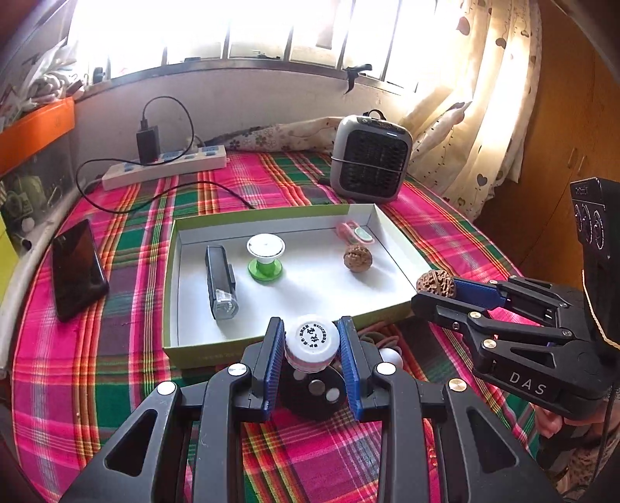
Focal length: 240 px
Of the green-rimmed white box located at (194, 354) and the black bike light located at (220, 281), the lower depth value goes to the green-rimmed white box.
The distance from the camera to the small white-capped bottle located at (312, 341) is 110 millimetres.
Measured in 3D, the distance from the pink clip located at (355, 231) to the green-and-white spool located at (266, 255) is 113 millimetres.
The range from the camera to the power strip located at (167, 168) is 351 millimetres.
